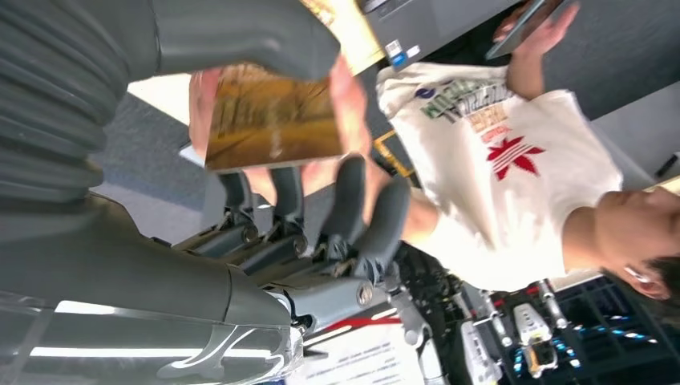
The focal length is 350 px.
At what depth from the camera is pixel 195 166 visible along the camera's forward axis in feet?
5.82

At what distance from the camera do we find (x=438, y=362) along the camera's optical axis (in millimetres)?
1588

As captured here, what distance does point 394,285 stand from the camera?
5.984ft

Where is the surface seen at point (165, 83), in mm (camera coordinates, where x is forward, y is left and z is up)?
(447, 226, 149)

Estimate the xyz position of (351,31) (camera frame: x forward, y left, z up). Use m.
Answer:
(0.452, -0.017, 0.217)

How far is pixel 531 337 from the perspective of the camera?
3.28 metres

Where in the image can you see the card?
(273,119)

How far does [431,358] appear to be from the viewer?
1.61 meters

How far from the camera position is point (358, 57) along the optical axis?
49.2 cm

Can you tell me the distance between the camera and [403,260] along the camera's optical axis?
1977 millimetres

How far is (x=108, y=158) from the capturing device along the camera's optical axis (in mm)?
1548
